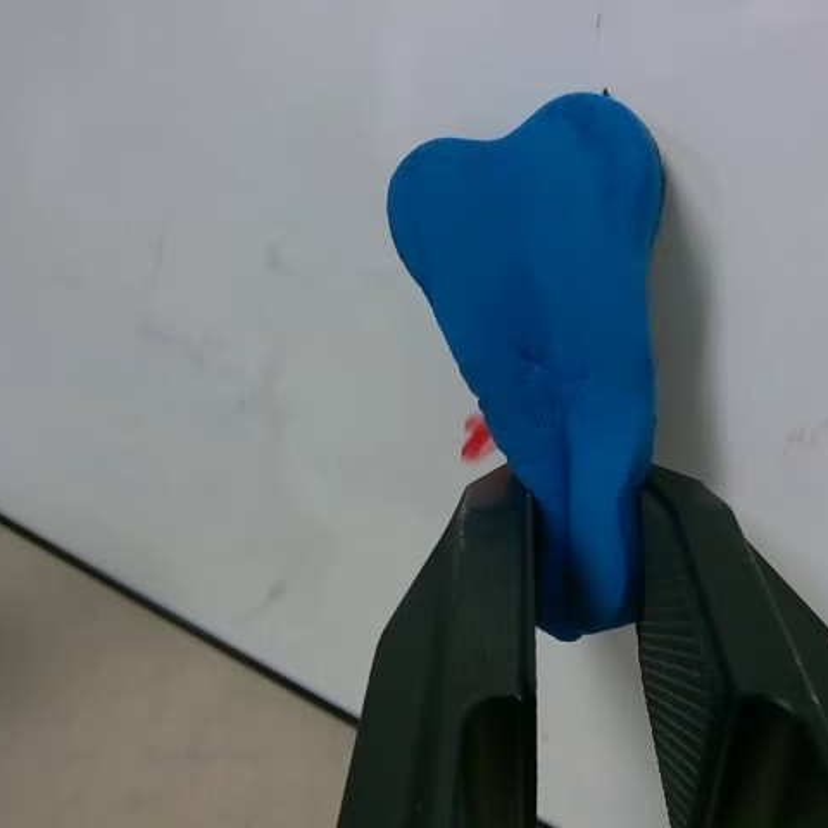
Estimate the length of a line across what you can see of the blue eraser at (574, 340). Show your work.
Real size: about 5.4 cm
Edge pixels: (505, 136), (639, 533)
Size in the image = sqrt((639 - 505)^2 + (533 - 136)^2) = 419 px
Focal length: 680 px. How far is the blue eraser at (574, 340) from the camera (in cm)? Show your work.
Distance from the camera = focal length * real size / size in the image = 680 * 5.4 / 419 = 8.8 cm
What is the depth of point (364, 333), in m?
0.116
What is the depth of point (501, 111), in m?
0.102
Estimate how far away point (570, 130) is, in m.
0.086
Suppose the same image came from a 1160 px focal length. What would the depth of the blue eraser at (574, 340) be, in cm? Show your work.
Distance from the camera = focal length * real size / size in the image = 1160 * 5.4 / 419 = 14.9 cm
